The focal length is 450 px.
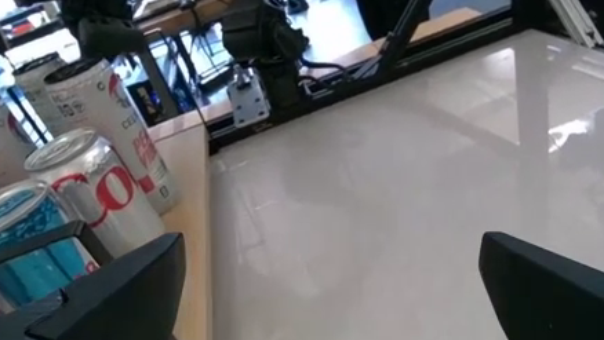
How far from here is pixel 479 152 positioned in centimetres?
46.7

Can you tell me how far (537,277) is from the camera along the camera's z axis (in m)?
0.09

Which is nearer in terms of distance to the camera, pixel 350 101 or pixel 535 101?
pixel 535 101

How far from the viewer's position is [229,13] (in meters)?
0.58

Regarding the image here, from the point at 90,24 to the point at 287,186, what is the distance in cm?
25.8

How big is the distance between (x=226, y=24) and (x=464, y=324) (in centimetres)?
45.8

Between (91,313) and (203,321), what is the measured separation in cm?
26.8

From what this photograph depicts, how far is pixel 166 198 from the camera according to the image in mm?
436

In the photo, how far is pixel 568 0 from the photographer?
56.3 cm

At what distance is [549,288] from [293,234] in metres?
0.36

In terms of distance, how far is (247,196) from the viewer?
52.1 cm

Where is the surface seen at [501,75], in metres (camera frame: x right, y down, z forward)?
(0.258, -0.124, 0.585)

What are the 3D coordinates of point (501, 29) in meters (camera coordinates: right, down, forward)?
(0.285, -0.201, 0.644)

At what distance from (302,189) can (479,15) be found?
0.40 meters

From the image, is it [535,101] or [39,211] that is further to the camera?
[535,101]

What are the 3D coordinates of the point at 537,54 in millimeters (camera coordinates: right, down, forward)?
(313, -155, 600)

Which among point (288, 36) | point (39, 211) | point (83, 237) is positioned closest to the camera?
point (83, 237)

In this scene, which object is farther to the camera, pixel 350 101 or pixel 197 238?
pixel 350 101

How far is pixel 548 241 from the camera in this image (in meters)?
0.35

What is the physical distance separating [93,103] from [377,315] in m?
0.29

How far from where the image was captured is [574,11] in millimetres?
561

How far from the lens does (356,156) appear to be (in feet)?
1.73

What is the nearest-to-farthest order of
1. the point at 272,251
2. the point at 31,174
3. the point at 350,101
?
the point at 31,174 < the point at 272,251 < the point at 350,101
